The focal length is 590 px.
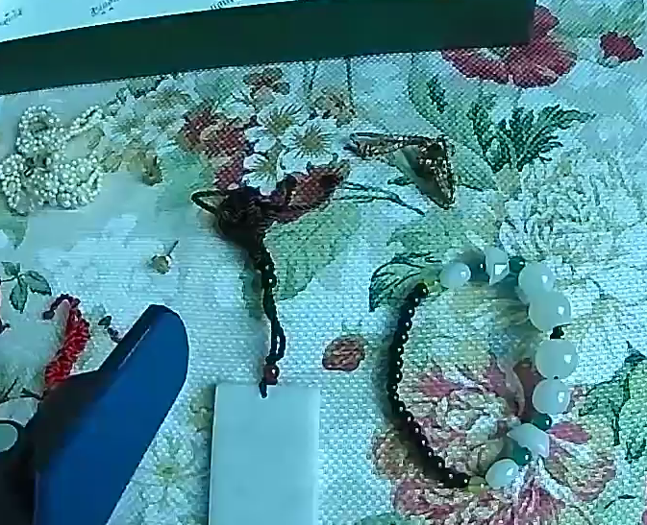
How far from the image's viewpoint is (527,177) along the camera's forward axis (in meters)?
0.214

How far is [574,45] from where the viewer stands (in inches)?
9.45

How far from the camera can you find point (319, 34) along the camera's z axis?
240mm

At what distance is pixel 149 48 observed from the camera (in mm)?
249

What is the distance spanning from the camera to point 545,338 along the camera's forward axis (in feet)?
0.611

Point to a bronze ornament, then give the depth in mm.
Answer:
(425,161), 222 mm

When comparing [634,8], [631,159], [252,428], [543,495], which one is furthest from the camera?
[634,8]

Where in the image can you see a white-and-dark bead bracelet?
(531, 372)

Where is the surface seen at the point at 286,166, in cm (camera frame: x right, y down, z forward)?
(-1.5, -3.8, 23.3)

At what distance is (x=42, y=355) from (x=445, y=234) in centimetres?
16.1

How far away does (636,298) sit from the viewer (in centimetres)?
18.6

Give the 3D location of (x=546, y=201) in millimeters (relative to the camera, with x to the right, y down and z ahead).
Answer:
(82, -22, 208)

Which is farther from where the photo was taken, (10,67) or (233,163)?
(10,67)

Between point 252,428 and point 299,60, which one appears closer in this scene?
point 252,428

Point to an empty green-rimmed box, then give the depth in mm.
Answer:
[242,41], 245 mm

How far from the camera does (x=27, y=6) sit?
31.2 centimetres

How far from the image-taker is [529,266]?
190 millimetres

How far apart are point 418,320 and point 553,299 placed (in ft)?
0.148

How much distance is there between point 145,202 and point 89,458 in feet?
0.542

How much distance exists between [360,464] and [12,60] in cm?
24.1
